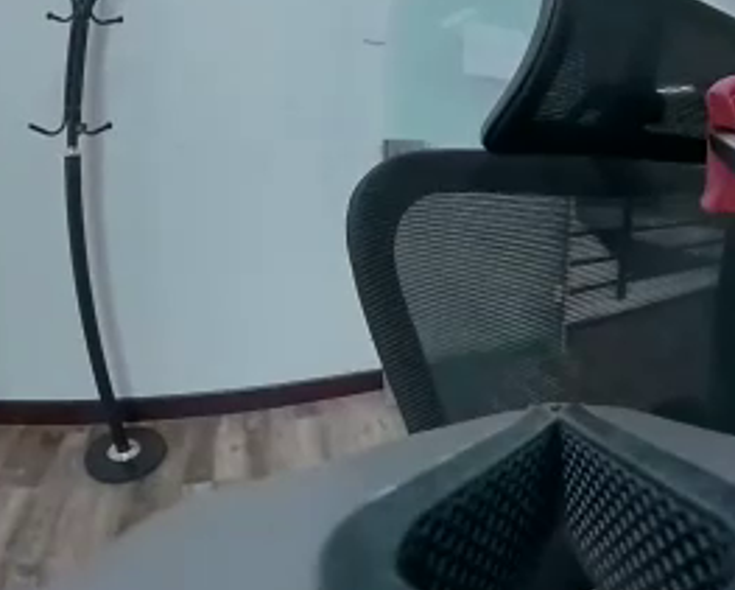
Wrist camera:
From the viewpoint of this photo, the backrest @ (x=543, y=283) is 36.6 centimeters away.
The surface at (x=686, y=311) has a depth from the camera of 40.8 centimeters.
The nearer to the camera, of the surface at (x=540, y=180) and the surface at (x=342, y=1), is the surface at (x=540, y=180).
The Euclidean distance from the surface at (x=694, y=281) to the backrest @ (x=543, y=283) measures 22.3 centimeters.
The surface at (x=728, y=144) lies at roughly 25.9 centimeters from the camera.
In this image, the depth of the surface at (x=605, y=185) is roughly 35.7 centimeters.
